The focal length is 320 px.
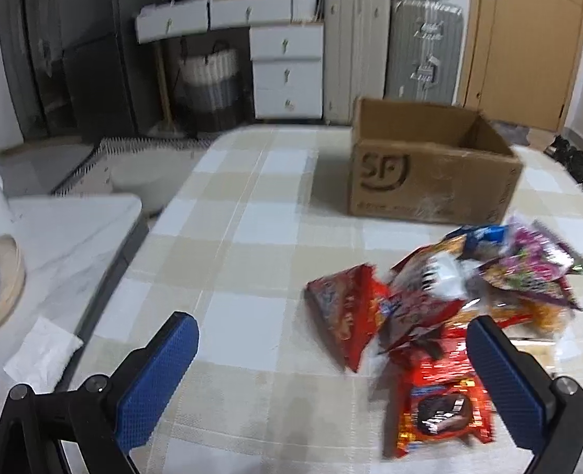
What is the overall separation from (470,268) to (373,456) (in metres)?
0.175

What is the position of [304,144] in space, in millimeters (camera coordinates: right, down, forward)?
(22, -169, 573)

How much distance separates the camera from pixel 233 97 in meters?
1.808

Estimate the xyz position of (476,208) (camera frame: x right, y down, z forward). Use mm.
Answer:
(235, -36, 360)

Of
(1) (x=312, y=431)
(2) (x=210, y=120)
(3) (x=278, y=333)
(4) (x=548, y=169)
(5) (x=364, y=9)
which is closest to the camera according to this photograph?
(1) (x=312, y=431)

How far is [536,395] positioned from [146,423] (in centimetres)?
10.2

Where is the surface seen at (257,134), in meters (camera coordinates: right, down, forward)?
(-0.071, -0.205, 0.624)

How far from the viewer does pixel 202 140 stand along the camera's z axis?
1.811 meters

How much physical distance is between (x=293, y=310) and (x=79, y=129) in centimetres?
244.8

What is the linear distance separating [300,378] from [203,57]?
70.04 inches

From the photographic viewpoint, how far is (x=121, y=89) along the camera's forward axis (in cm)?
168.6

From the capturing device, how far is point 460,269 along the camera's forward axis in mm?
238

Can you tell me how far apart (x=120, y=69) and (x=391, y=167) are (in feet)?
6.468

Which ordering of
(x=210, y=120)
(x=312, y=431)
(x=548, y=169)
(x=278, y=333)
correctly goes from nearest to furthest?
(x=312, y=431) → (x=278, y=333) → (x=548, y=169) → (x=210, y=120)

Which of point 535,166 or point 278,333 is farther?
point 535,166

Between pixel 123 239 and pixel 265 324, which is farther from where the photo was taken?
pixel 123 239

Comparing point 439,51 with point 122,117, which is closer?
point 439,51

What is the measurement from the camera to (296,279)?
1.100ft

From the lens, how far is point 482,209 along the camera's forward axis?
360mm

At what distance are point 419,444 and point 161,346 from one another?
0.696 feet

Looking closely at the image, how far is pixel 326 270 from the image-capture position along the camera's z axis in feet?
1.122

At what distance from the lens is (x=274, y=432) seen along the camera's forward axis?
0.216 meters

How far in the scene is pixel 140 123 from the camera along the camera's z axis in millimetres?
1861
